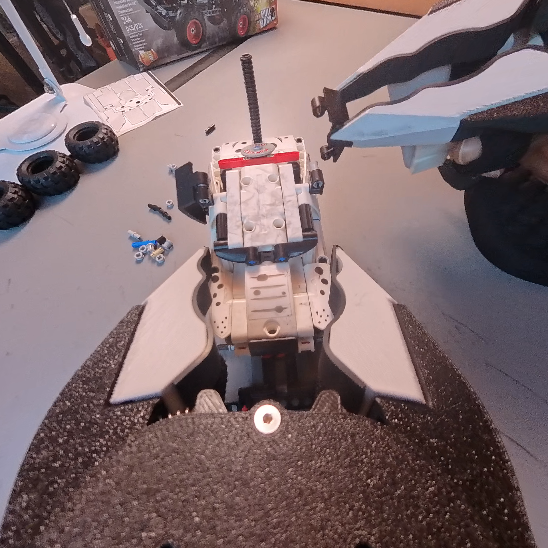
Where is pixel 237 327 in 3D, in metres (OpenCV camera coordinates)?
(-0.018, 0.026, 0.112)

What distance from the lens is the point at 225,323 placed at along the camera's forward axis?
114 mm

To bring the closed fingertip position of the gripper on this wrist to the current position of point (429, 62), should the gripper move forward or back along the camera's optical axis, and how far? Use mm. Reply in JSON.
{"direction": "back", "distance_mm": 22}

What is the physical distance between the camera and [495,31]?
114 mm

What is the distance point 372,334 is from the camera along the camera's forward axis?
79 millimetres

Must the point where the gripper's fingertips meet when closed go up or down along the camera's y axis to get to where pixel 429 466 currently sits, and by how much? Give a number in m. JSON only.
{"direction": "down", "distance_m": 0.052}

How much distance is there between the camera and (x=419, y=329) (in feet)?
0.26

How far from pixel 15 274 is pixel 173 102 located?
0.962 feet

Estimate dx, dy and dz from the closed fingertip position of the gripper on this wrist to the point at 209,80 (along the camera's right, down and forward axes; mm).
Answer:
(-102, -289, 208)

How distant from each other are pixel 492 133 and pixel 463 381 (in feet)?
0.41

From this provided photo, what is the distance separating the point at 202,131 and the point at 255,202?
0.24 meters

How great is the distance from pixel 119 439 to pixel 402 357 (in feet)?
0.26

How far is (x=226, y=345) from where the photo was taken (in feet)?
0.38

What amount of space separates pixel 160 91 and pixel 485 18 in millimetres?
386

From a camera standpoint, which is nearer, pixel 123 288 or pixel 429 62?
pixel 429 62

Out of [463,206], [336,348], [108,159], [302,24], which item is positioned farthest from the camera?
[302,24]

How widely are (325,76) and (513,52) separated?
308 mm

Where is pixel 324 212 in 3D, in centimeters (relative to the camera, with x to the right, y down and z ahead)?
(5.1, -6.3, 23.4)

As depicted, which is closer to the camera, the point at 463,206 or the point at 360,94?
the point at 360,94

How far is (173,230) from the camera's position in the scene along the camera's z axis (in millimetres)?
235

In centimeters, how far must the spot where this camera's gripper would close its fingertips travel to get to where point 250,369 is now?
9.0

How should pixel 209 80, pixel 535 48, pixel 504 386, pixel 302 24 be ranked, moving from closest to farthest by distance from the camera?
pixel 535 48 → pixel 504 386 → pixel 209 80 → pixel 302 24

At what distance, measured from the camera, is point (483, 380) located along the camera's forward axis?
15.9 centimetres

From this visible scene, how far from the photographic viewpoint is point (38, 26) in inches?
47.84

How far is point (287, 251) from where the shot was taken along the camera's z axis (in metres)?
0.12

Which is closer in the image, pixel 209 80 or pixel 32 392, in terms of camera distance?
pixel 32 392

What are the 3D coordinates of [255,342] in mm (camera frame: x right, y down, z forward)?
(-9, 33, 110)
